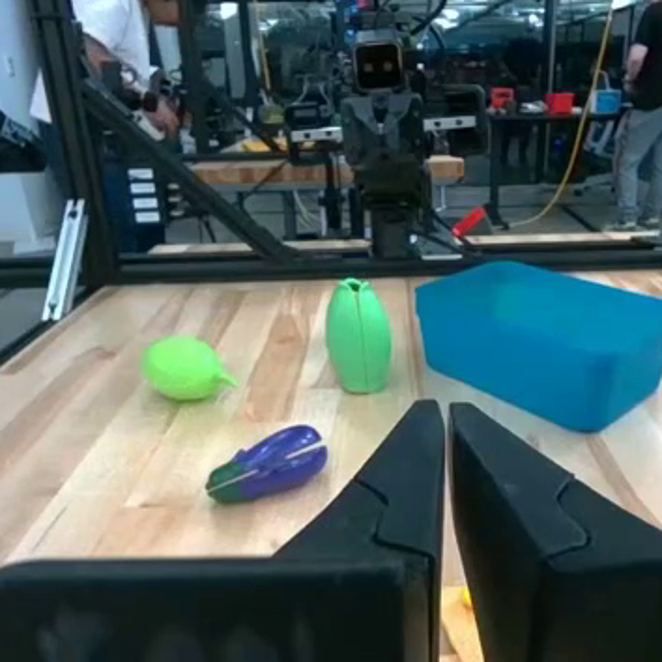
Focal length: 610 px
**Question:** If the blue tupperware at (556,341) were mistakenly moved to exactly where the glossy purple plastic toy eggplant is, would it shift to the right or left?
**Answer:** left

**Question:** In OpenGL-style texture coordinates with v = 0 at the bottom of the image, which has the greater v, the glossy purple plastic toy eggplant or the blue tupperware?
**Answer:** the blue tupperware

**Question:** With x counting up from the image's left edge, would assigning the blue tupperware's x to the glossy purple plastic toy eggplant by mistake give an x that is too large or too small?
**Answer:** too large

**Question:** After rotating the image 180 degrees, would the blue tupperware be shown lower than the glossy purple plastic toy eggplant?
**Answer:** yes

